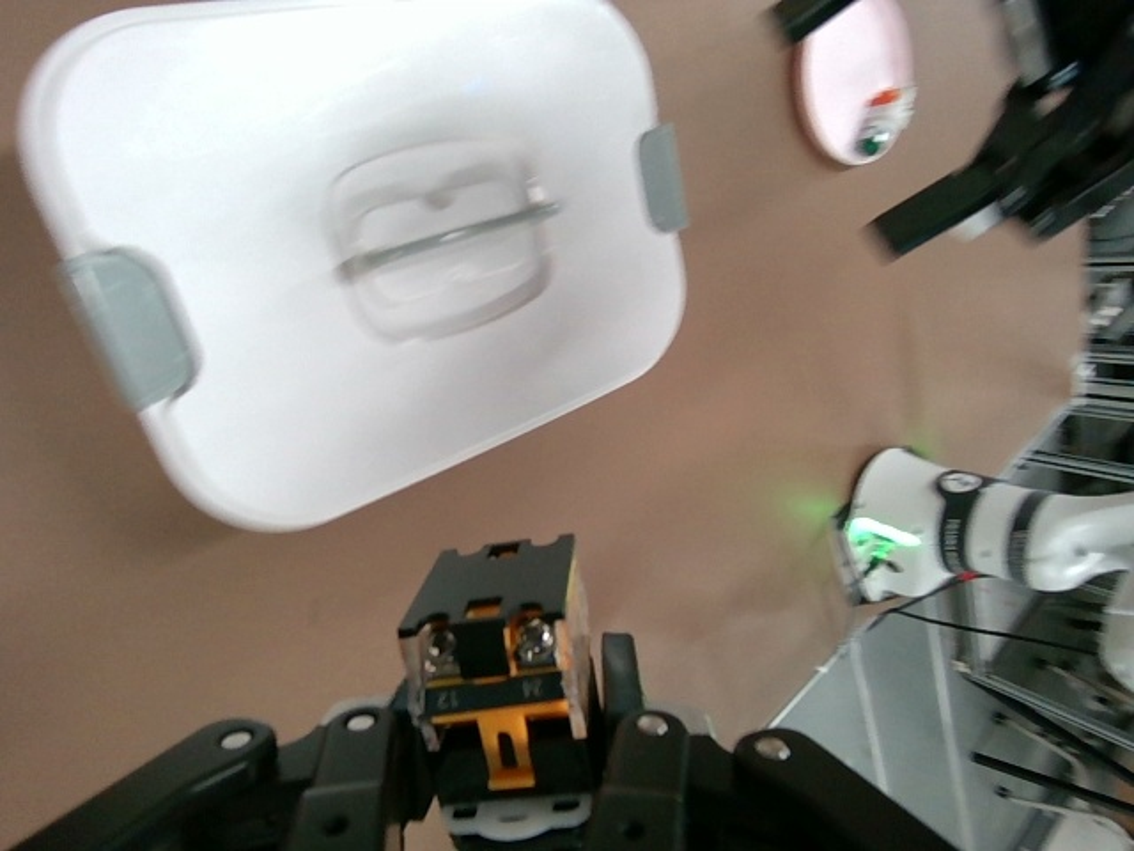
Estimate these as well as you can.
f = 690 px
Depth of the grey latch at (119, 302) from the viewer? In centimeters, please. 28 cm from the camera.
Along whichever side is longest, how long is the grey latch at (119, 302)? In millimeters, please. Maybe 63 mm.
